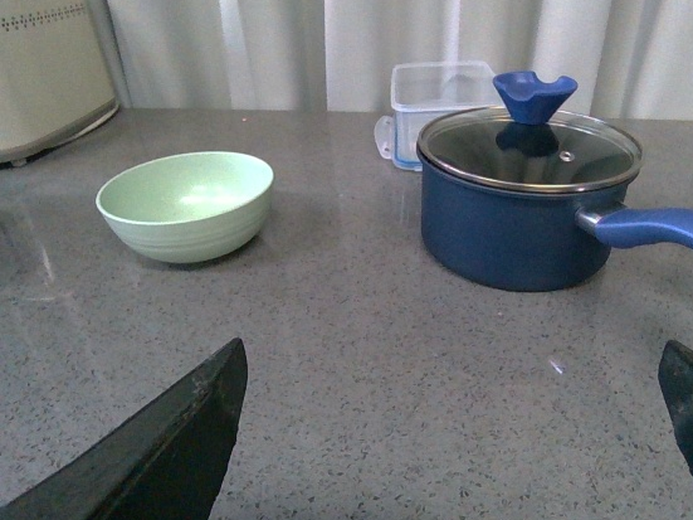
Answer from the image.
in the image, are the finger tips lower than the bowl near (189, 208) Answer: yes
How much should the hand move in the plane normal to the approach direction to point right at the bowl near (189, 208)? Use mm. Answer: left by 208 mm, down by 137 mm
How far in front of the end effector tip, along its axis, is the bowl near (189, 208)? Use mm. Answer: approx. 340 mm
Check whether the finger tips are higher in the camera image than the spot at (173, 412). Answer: yes
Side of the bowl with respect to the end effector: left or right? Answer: left
